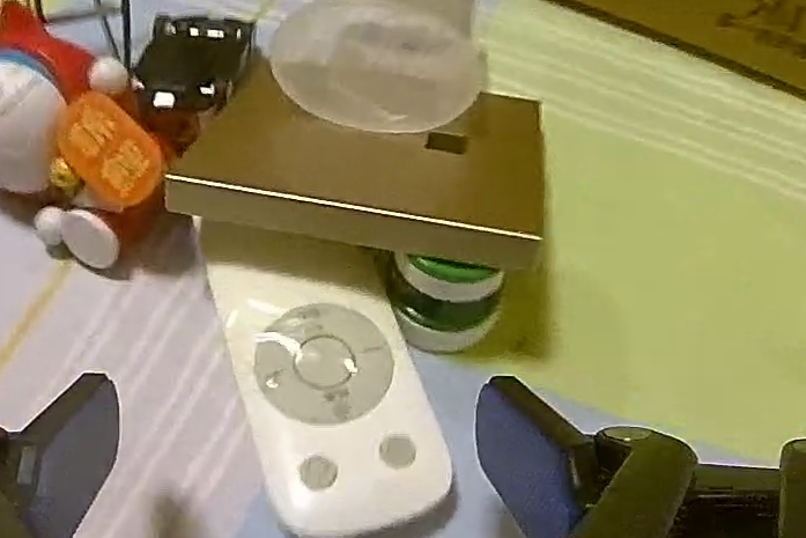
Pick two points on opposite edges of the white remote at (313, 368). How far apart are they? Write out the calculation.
Real size ≈ 4.0 cm
Edge pixels: (239, 390), (404, 343)
Apparent size = sqrt((404 - 239)^2 + (390 - 343)^2) = 172 px
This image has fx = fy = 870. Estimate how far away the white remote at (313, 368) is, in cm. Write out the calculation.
Depth = focal length * real size / apparent size = 870 * 4.0 / 172 = 20.2 cm
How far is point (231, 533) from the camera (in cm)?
18.2
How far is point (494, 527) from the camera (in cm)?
18.2
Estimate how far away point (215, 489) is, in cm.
18.8
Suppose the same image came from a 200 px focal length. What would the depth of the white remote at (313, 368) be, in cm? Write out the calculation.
Depth = focal length * real size / apparent size = 200 * 4.0 / 172 = 4.7 cm
